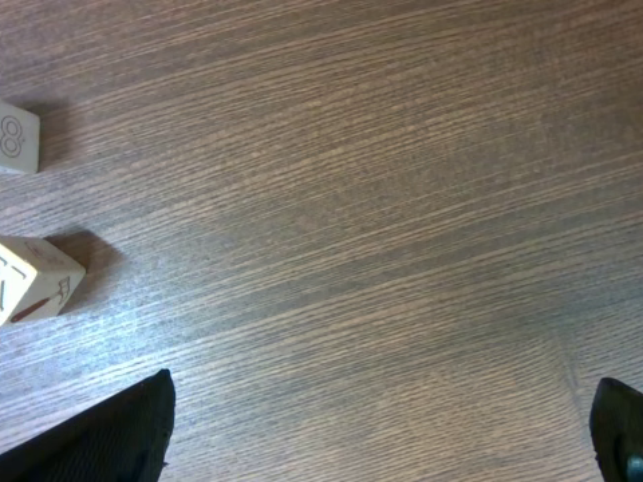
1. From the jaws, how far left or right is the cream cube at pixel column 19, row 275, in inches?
6.2 in to the left
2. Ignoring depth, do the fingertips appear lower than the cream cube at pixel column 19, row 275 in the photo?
yes
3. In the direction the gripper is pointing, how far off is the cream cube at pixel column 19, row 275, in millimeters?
89 mm
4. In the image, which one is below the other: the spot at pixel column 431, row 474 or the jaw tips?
the spot at pixel column 431, row 474
